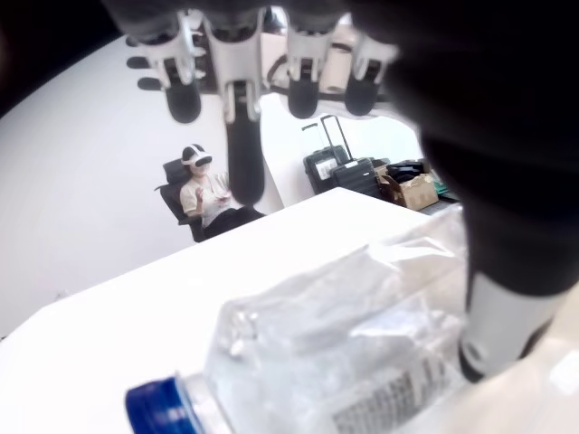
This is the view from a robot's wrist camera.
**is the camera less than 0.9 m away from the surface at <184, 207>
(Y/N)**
N

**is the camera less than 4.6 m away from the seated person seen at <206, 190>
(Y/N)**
Y

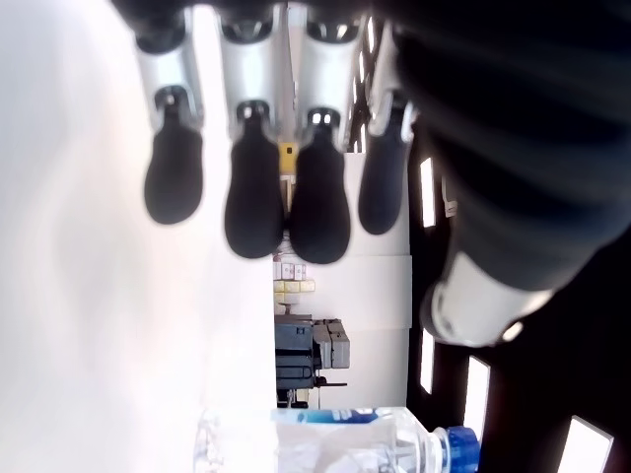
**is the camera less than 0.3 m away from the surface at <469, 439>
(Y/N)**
Y

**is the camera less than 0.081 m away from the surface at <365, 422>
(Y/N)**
N

